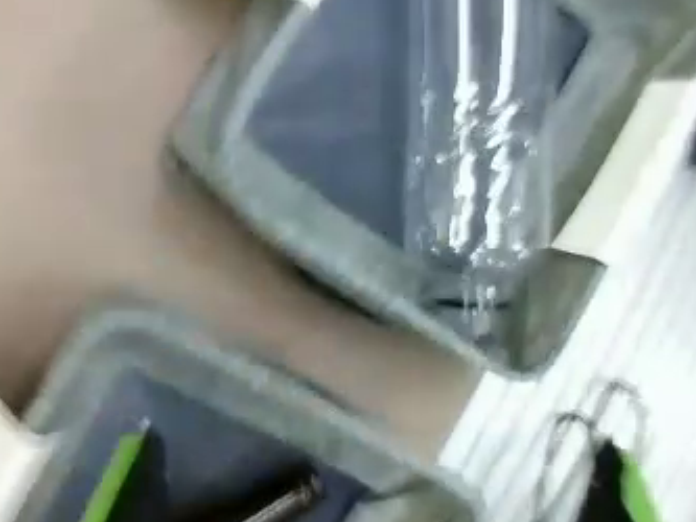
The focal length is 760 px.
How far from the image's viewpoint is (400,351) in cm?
46.2

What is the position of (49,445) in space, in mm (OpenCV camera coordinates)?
(-132, 82, 312)

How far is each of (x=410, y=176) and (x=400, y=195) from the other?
1.3cm

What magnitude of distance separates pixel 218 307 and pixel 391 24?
0.194 m

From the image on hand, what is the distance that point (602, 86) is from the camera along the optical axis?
1.578 ft

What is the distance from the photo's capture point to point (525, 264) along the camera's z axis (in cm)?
46.3

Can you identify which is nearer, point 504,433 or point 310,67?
point 310,67

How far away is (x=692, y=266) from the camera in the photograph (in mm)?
751

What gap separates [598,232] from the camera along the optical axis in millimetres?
413

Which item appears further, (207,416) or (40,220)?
(207,416)

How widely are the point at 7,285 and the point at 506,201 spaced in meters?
0.298

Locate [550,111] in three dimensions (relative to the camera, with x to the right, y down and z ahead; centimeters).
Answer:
(13.3, -9.8, 47.8)

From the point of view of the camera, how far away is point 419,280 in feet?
1.472

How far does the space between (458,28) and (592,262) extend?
0.165m

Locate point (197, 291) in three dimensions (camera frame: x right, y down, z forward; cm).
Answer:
(-8.2, 1.6, 40.8)

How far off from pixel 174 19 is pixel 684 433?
26.72 inches

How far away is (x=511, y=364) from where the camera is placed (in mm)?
411

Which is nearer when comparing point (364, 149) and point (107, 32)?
point (107, 32)

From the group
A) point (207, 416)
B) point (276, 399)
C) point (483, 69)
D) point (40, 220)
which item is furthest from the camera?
point (483, 69)

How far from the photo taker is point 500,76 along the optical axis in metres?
0.463

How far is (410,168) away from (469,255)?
6.5 cm

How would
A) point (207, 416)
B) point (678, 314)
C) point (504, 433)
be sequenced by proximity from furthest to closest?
point (678, 314)
point (504, 433)
point (207, 416)

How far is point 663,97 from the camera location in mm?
431
